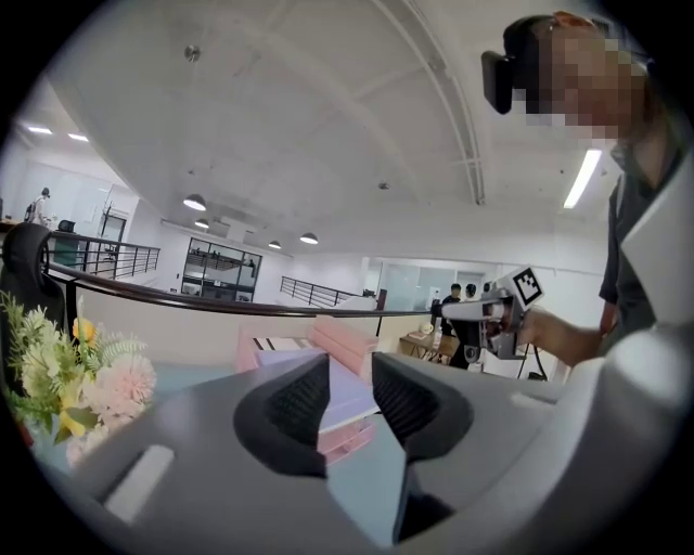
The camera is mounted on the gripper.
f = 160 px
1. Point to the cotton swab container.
Cotton swab container not visible
